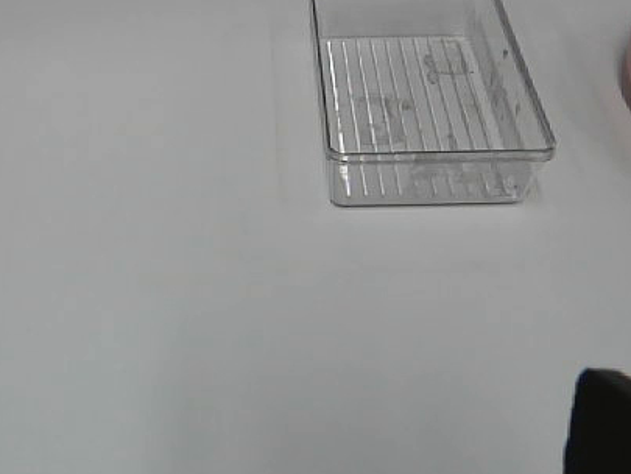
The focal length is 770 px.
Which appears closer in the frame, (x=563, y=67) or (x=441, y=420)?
(x=441, y=420)

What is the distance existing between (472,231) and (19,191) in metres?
0.284

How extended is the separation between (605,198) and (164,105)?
29.8cm

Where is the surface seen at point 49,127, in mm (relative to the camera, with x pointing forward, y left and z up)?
(515, 182, 75)

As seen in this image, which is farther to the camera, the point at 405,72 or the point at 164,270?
the point at 405,72

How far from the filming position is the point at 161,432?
380mm

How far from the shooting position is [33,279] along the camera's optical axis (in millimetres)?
434

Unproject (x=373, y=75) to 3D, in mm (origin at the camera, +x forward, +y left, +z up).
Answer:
(567, -42, 118)

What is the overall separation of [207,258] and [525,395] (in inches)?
7.45

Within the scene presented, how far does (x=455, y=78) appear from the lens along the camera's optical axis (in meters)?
0.570

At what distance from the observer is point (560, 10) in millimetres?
631

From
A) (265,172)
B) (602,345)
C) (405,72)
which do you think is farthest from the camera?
(405,72)

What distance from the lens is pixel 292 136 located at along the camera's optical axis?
0.522m

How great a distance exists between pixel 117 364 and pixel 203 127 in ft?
0.621

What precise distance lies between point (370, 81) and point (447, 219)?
0.137 metres

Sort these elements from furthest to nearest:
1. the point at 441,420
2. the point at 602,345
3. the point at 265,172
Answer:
the point at 265,172 → the point at 602,345 → the point at 441,420

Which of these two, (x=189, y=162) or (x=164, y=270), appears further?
(x=189, y=162)

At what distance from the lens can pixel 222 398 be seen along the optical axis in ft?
1.291

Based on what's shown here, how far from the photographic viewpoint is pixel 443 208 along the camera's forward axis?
48.8 centimetres

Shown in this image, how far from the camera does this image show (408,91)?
0.559 meters

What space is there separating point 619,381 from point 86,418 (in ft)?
1.042

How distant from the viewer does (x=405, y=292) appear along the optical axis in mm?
444

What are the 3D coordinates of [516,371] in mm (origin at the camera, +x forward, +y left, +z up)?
(416, -105, -71)
